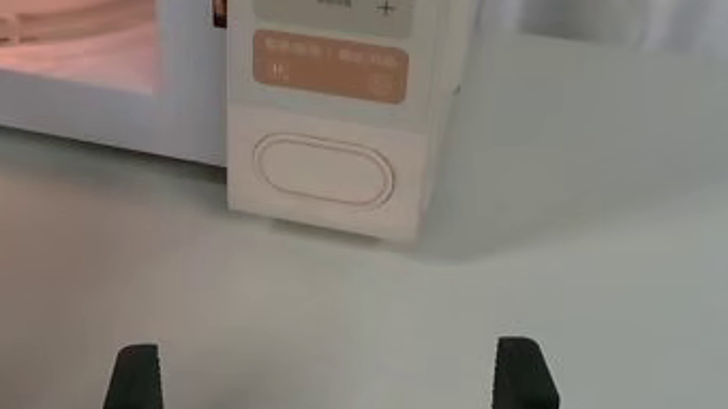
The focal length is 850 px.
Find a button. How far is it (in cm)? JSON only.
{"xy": [326, 172], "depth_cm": 34.0}
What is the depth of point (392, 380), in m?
0.300
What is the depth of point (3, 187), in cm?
39.1
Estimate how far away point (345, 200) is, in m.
0.344
